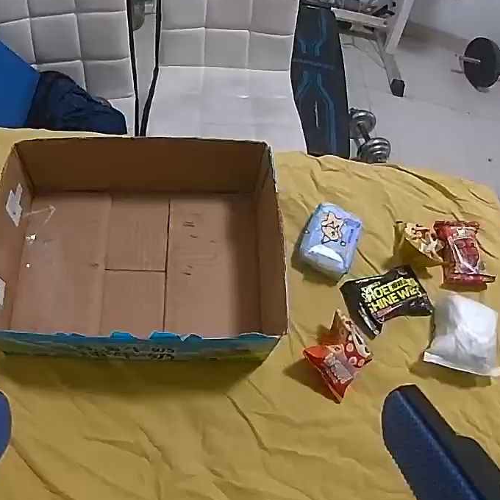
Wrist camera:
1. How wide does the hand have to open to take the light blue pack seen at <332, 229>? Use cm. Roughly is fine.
8 cm
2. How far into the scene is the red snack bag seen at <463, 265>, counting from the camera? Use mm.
579 mm
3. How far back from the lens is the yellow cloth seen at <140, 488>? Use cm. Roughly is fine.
45 cm
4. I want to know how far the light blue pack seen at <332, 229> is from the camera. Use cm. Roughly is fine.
59 cm
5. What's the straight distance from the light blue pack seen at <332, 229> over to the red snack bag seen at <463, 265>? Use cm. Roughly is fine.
21 cm
